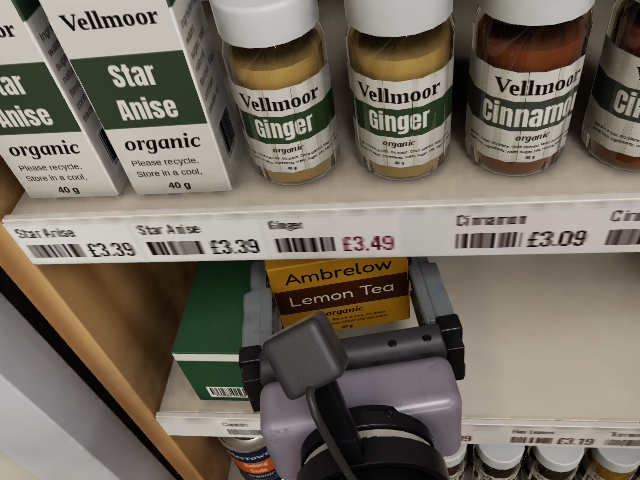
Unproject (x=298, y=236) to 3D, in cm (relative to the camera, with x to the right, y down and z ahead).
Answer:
(-1.1, -0.2, 28.1)

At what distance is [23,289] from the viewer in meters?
0.337

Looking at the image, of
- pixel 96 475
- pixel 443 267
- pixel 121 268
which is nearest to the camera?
pixel 121 268

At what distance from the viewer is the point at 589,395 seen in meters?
0.428

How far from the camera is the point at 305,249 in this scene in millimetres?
288

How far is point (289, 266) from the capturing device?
339 mm

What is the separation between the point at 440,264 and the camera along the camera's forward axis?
529 mm

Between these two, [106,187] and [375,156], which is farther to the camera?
[106,187]

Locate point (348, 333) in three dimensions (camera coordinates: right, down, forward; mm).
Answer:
(25, 81, 492)

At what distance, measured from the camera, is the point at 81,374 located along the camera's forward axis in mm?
991

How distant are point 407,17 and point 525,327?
33.3cm

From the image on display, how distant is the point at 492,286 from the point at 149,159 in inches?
13.35

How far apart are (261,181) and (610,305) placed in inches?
13.46

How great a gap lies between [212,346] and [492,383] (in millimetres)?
218

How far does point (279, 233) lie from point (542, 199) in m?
0.123

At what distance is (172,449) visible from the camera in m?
0.509

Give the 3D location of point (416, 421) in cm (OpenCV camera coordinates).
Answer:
(4.4, 8.3, 25.9)

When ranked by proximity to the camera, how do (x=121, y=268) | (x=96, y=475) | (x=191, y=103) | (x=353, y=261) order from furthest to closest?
(x=96, y=475) > (x=121, y=268) > (x=353, y=261) > (x=191, y=103)

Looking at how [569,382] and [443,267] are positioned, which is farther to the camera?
[443,267]

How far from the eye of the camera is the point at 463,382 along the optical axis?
0.448m

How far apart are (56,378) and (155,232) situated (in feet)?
0.555

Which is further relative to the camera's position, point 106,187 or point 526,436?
point 526,436

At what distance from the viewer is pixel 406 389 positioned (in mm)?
267
